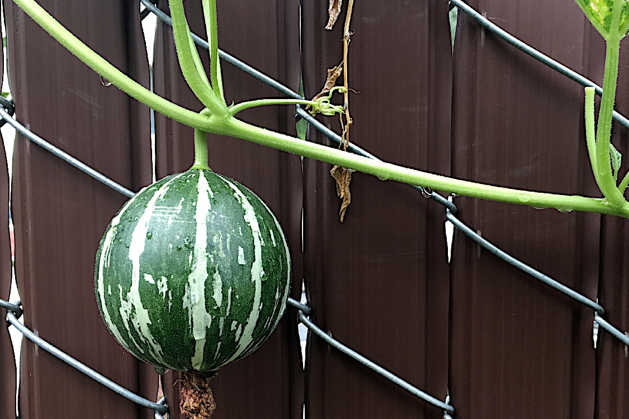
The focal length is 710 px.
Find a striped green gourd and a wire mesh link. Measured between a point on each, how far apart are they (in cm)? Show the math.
Striped green gourd: pixel (193, 272), depth ≈ 26.5 cm
Wire mesh link: pixel (84, 367), depth ≈ 34.6 cm
Difference across the image ≈ 8.9 cm
Depth difference = 34.6 - 26.5 = 8.1 cm
Total distance = √(difference across the image² + depth difference²) = √(8.9² + 8.1²) = 12.0 cm
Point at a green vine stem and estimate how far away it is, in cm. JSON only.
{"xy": [211, 30], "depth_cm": 27.1}
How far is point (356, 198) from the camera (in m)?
0.34
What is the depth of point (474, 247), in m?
0.34
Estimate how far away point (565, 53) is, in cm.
33.3
